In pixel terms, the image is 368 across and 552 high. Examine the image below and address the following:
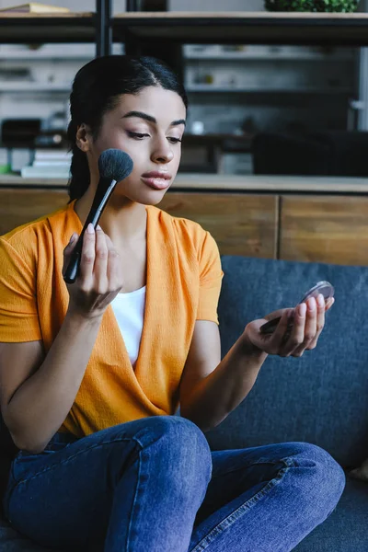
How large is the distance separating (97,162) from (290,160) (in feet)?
5.13

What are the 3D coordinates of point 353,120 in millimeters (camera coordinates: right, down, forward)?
(1538, -1413, 6328)

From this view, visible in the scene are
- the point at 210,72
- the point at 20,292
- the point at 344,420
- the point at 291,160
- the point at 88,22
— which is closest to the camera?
the point at 20,292

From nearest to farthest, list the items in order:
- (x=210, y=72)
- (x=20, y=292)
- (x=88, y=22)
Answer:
1. (x=20, y=292)
2. (x=88, y=22)
3. (x=210, y=72)

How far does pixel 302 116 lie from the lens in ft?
21.6

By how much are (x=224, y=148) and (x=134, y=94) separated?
489 cm

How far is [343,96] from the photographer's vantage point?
20.9 ft

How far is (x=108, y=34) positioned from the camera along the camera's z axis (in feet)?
5.41

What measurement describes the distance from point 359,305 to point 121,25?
2.82ft

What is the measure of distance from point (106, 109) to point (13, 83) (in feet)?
19.7

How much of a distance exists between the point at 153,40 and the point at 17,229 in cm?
95

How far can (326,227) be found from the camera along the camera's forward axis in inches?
63.1

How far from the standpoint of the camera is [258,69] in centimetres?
654

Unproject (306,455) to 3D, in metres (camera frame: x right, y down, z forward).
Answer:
(0.19, 0.28, 1.07)

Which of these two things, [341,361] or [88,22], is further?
[88,22]

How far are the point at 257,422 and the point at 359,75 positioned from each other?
5.36 m

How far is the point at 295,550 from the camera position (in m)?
1.12

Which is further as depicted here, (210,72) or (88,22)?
(210,72)

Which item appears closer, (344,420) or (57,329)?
(57,329)

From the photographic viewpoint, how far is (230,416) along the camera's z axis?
140cm

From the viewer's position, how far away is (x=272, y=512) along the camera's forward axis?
102 cm

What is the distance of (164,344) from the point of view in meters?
1.17

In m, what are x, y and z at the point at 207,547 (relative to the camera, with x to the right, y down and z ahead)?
(0.03, 0.38, 0.97)
